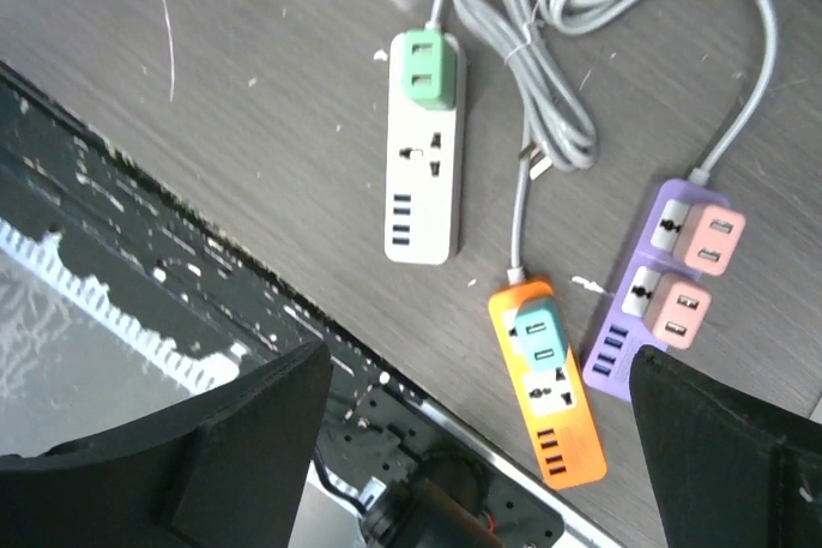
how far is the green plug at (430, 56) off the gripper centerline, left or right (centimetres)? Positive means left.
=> 2.9
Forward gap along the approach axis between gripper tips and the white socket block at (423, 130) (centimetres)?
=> 23.8
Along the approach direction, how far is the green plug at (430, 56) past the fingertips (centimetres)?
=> 22.4
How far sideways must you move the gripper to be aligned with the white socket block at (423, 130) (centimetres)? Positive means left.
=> 4.0
